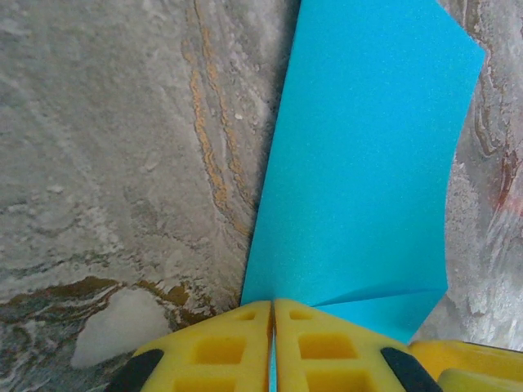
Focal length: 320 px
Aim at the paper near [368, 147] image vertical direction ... up
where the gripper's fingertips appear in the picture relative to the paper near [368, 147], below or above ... below
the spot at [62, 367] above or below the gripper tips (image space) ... below
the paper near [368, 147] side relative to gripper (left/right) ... right
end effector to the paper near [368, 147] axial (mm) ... 30
